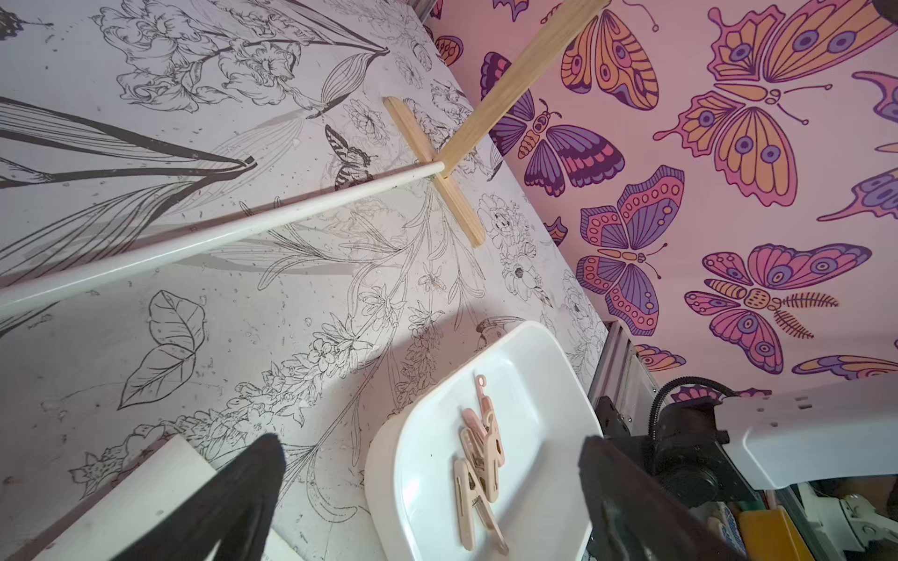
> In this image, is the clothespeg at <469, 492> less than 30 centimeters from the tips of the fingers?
Yes.
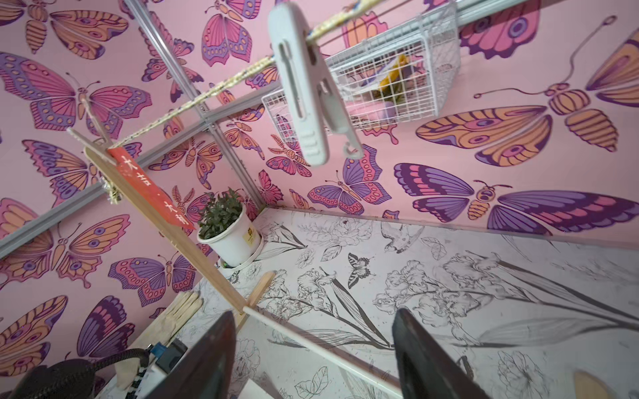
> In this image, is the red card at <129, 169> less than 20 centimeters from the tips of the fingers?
No.
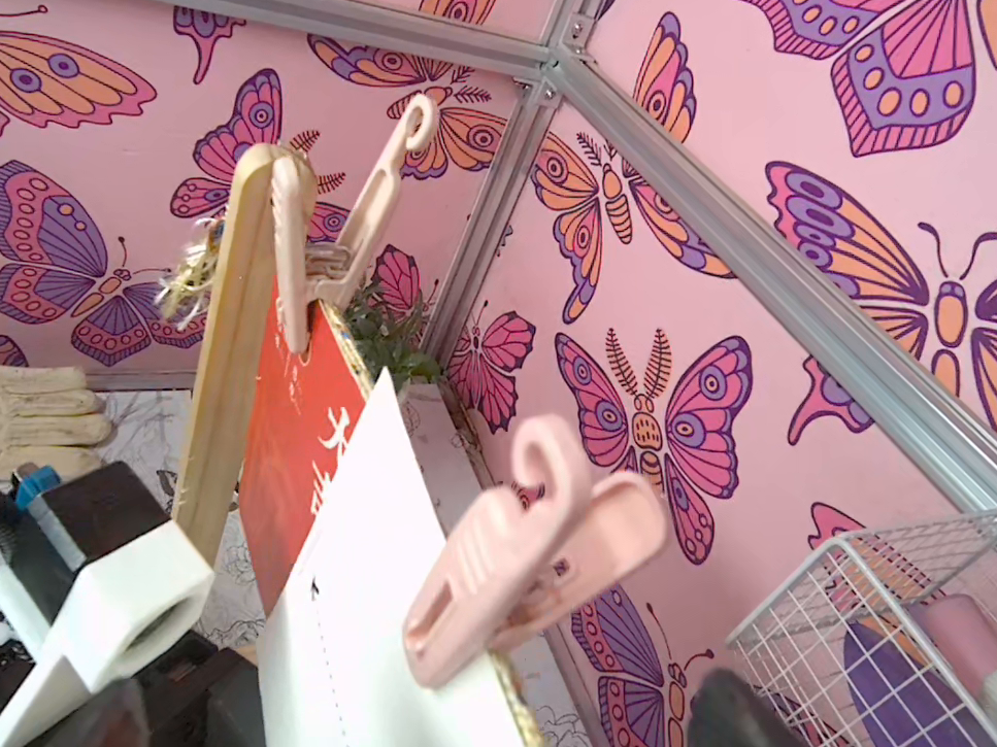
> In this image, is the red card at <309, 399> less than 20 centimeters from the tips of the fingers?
Yes.
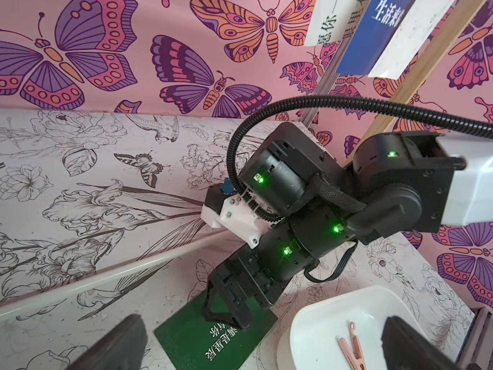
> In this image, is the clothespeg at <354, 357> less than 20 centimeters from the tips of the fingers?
No.
